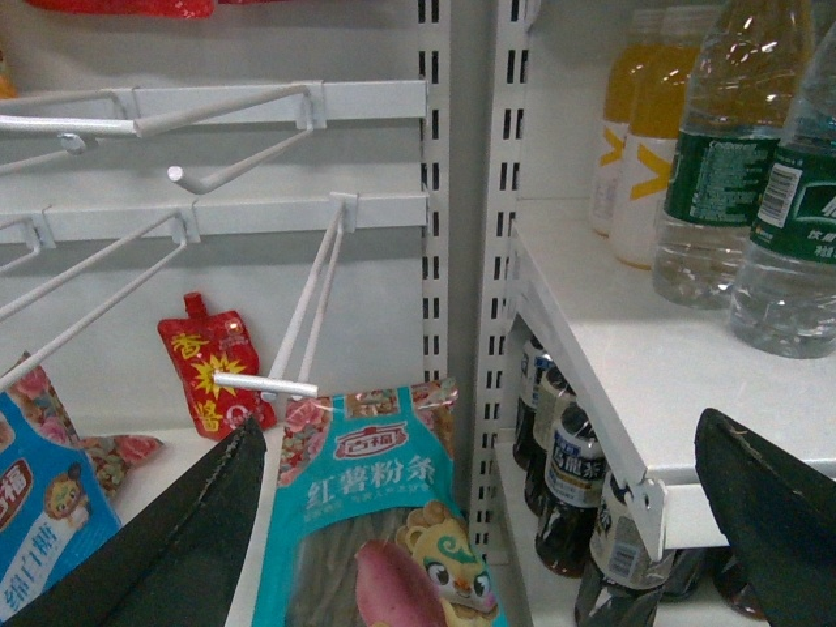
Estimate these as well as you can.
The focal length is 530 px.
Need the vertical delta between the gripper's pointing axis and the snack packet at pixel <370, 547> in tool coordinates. Down by 29.7 cm.
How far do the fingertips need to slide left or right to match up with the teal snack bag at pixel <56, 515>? Left by 26.5 cm.
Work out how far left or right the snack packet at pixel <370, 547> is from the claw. Left by 5.7 cm.
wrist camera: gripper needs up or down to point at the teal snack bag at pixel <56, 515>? Down.
